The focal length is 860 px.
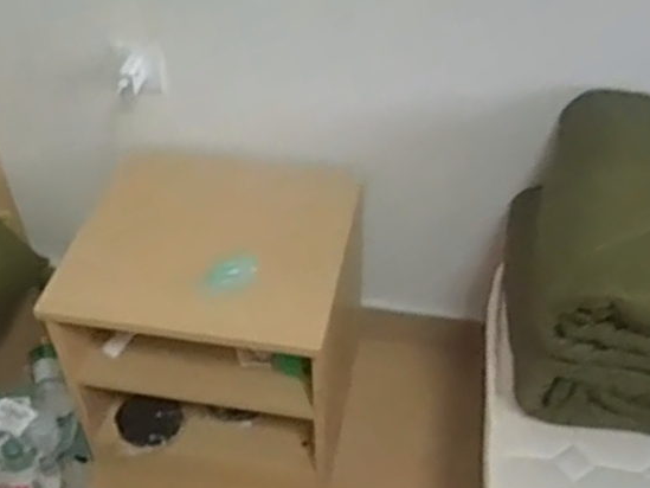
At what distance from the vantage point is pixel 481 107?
1.628 m

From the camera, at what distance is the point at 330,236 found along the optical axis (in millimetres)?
1626

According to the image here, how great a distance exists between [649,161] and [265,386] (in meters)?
0.825

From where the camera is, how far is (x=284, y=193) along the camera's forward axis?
1696mm

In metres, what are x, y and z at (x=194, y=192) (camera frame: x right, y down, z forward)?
(-0.262, -0.104, 1.733)

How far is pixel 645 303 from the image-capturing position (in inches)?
47.37

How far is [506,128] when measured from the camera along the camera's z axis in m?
1.618

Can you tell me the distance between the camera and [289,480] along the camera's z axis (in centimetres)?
178.6

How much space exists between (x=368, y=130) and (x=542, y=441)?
28.80 inches

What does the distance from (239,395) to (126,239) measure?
0.388 metres

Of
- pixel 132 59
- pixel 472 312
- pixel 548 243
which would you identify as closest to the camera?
pixel 548 243

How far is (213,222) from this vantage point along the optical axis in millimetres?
1675

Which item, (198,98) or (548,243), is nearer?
(548,243)

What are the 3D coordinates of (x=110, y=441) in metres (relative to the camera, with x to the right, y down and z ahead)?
(-0.443, 0.407, 1.766)

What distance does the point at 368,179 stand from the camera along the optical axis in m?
1.833

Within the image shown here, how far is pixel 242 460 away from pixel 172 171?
61.7cm

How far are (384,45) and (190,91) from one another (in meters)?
0.501

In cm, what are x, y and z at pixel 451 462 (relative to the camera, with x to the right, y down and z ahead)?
(26.4, 45.6, 179.6)

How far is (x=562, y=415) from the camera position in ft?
4.707

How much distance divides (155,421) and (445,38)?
0.940m

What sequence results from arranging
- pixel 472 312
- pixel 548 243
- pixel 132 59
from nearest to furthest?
pixel 548 243 → pixel 132 59 → pixel 472 312

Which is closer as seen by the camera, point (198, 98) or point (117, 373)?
point (117, 373)
